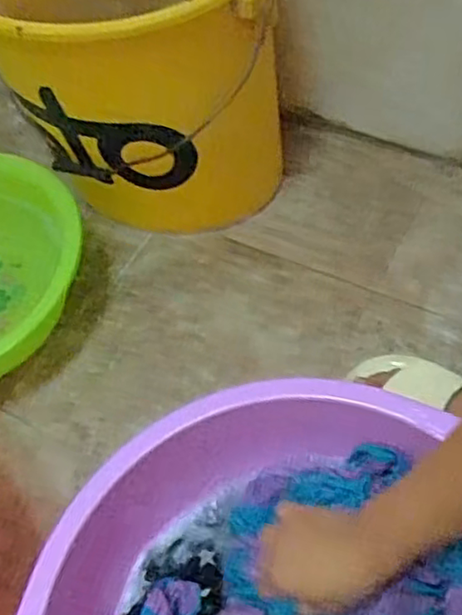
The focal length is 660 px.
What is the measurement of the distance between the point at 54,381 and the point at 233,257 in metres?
0.256

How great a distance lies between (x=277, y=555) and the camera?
51.2 centimetres

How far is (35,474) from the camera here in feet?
2.323

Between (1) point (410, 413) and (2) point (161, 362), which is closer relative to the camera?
(1) point (410, 413)

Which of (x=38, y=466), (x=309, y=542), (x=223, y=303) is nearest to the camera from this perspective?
(x=309, y=542)

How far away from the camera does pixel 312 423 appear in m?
0.561

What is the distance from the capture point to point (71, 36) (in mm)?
598

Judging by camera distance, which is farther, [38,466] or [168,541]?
[38,466]

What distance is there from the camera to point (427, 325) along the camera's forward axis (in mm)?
774

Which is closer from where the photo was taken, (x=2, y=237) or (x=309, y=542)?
(x=309, y=542)

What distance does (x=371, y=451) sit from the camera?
573 millimetres

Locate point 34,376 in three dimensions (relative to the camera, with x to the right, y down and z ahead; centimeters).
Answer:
(-22.5, 8.0, 78.0)

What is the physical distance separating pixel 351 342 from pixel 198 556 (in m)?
0.290

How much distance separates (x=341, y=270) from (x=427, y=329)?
0.418ft

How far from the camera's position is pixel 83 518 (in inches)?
20.31

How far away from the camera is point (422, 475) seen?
433mm

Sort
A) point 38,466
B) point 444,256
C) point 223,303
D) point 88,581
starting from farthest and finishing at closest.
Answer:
point 444,256 → point 223,303 → point 38,466 → point 88,581

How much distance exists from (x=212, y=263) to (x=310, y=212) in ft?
0.466

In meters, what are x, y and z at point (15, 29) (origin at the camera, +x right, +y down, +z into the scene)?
(-0.190, -0.246, 0.608)

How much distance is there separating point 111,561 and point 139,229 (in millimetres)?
421

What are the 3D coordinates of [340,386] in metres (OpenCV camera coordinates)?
(0.089, 0.065, 0.535)

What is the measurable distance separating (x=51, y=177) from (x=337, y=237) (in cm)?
35.5

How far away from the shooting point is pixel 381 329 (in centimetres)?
75.8
